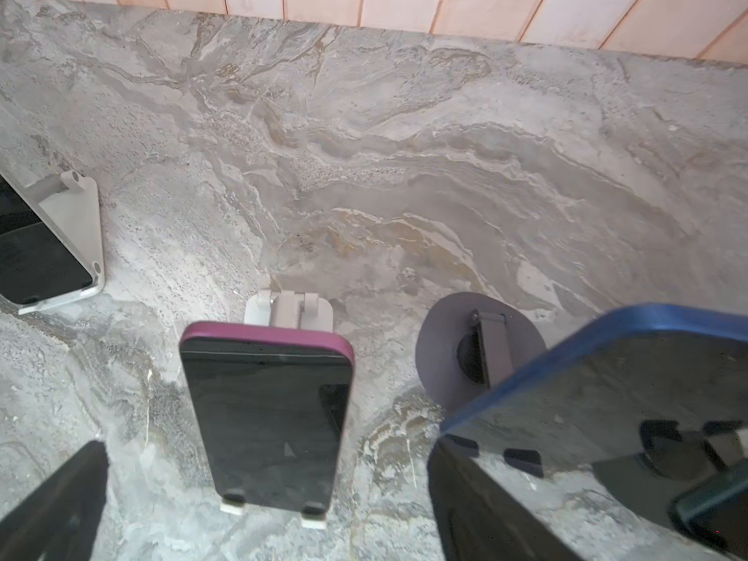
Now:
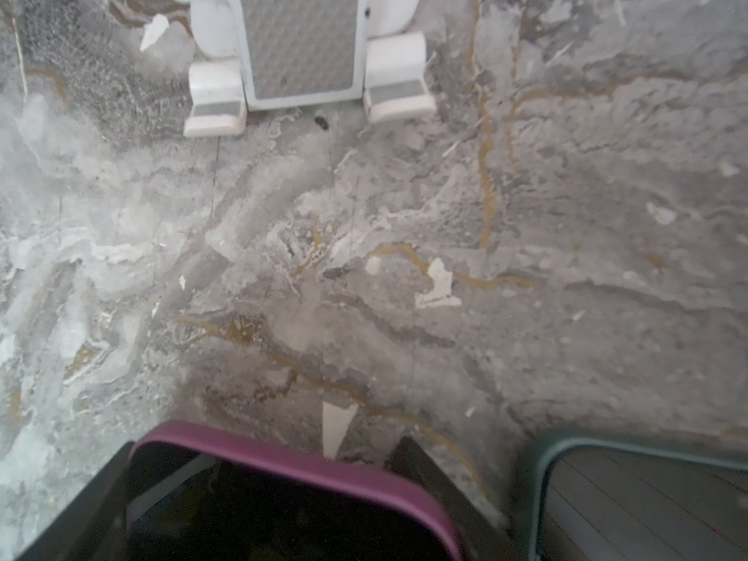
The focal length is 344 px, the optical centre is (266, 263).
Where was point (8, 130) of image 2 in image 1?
[134, 459]
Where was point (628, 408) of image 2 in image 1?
out of view
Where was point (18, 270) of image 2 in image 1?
[125, 540]
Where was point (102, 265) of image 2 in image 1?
[168, 549]
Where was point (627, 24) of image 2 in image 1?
[416, 488]
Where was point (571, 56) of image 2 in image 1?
[393, 497]
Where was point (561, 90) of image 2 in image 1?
[387, 513]
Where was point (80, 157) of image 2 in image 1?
[167, 485]
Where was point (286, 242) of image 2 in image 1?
[257, 560]
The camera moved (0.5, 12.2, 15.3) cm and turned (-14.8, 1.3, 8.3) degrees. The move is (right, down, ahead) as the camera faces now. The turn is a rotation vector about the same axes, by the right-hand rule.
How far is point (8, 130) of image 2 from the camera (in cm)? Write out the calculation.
Same point in image 1: (134, 459)
Lens distortion: small, but non-square pixels can throw off triangulation
Depth by eye: about 12.1 cm
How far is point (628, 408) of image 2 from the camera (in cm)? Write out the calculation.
Same point in image 1: out of view, so can't triangulate
Depth by eye: about 9.1 cm
